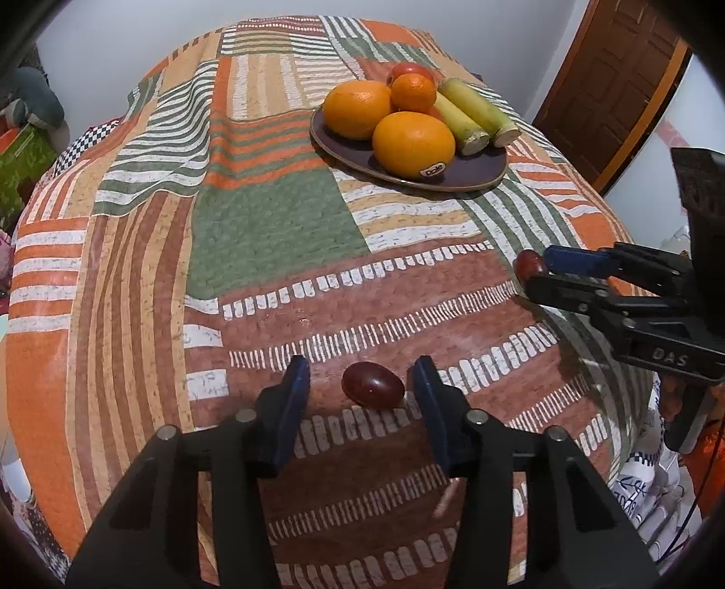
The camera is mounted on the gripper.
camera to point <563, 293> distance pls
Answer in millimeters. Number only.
120
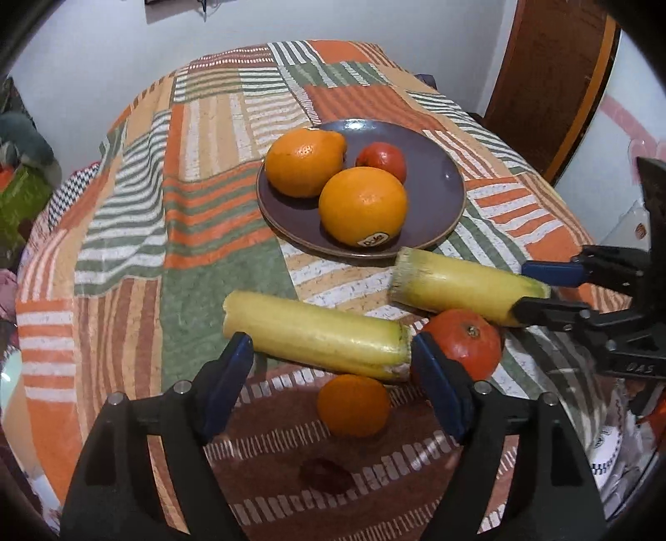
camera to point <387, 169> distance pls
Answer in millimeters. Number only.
195
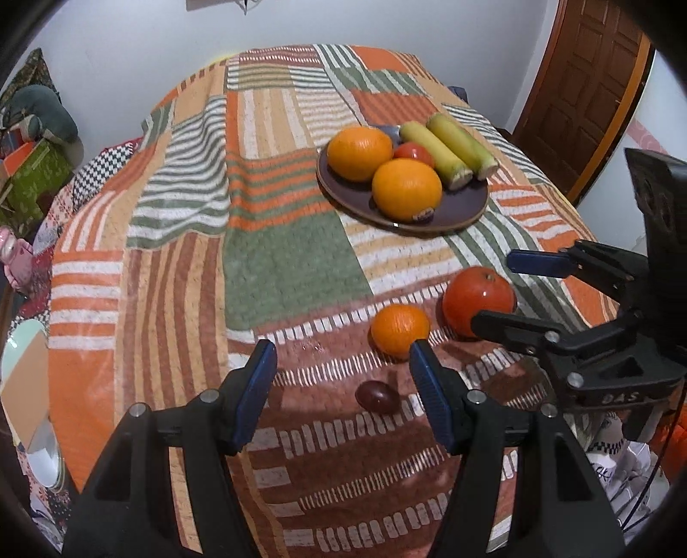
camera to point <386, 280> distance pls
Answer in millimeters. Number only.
199
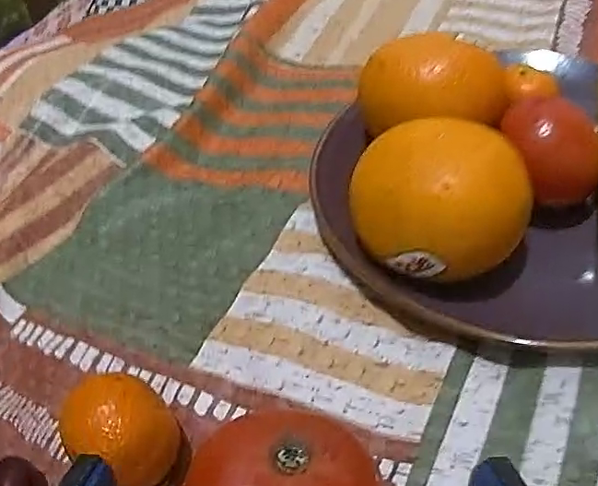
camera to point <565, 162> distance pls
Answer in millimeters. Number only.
195
